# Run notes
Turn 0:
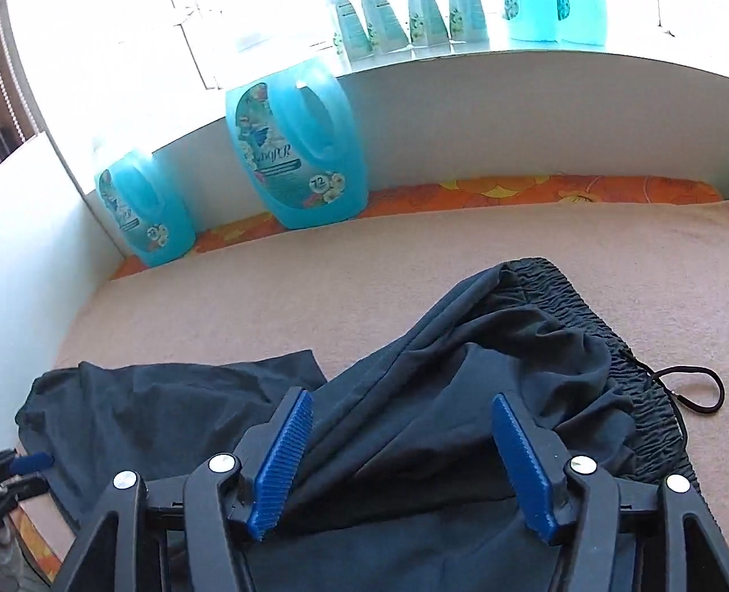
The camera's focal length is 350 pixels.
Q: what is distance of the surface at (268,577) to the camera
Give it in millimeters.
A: 180 millimetres from the camera.
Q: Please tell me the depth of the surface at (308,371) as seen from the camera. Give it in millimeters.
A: Approximately 286 millimetres.
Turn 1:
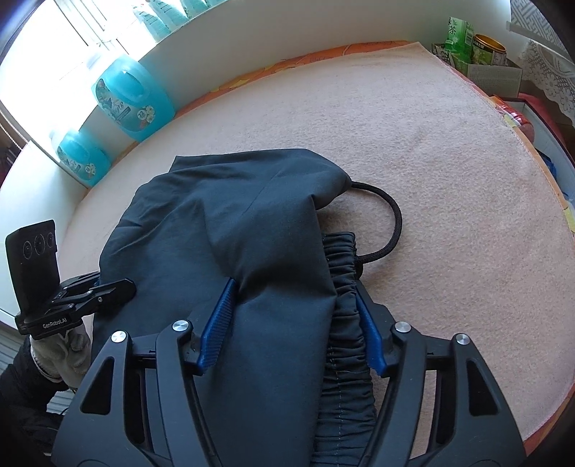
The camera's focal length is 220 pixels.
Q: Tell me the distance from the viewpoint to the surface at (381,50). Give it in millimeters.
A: 272 millimetres, roughly.
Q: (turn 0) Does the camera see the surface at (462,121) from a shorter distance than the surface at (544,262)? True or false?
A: False.
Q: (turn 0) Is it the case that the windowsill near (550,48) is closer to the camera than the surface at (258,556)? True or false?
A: False.
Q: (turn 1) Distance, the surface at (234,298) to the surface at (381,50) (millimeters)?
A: I'd say 429 millimetres.
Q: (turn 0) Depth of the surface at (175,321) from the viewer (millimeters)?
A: It's roughly 431 millimetres from the lens.
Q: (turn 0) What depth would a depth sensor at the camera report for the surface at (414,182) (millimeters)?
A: It's 484 millimetres away.
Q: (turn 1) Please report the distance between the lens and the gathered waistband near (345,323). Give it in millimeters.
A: 92 millimetres from the camera.
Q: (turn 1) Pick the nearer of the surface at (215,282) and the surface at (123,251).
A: Going with the surface at (215,282).
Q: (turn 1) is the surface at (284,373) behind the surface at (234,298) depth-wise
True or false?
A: False.
